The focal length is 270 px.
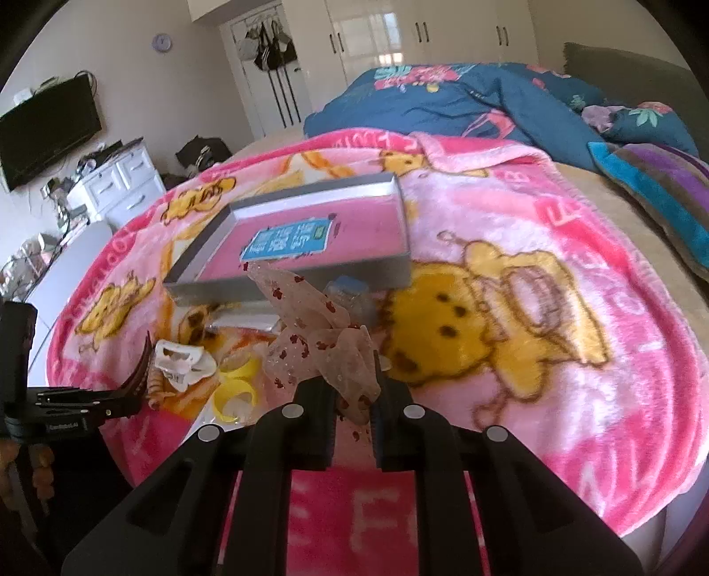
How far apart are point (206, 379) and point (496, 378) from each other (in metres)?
0.24

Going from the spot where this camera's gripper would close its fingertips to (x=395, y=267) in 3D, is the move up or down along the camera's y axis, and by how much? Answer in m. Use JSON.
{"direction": "up", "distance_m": 0.058}

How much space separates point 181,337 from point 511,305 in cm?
34.1

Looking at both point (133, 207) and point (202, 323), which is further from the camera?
point (133, 207)

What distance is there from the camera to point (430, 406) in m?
0.17

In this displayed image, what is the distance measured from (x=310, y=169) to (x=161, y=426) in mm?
572

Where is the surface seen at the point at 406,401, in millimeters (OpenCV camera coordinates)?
(17, 35, 81)

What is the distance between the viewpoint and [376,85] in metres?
0.55

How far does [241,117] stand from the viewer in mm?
2682

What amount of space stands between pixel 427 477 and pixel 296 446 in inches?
1.39

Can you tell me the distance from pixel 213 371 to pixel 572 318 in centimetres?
32.2

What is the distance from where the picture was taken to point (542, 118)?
40.0cm

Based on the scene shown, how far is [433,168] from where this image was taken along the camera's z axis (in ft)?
1.42

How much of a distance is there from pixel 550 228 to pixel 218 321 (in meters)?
0.40

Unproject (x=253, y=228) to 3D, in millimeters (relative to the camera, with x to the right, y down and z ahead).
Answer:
(-164, -103, 422)

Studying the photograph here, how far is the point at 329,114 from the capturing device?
2.170 ft

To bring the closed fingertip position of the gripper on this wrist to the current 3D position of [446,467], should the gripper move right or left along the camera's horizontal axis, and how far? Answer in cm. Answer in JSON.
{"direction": "right", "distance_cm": 2.0}

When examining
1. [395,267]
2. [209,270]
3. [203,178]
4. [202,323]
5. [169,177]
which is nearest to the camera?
[395,267]

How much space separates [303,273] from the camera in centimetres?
25.4

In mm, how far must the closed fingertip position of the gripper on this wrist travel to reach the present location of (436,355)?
94

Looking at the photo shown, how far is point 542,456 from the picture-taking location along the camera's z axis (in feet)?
0.39

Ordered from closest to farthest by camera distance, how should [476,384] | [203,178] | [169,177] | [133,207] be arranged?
1. [476,384]
2. [203,178]
3. [133,207]
4. [169,177]

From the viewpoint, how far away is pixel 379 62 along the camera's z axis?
185.5 centimetres

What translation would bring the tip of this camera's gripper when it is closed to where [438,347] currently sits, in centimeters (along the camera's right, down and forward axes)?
(6.6, 0.7, 7.3)

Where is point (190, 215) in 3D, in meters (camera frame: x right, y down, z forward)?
(-0.384, -0.181, 0.547)

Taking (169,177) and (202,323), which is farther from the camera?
(169,177)
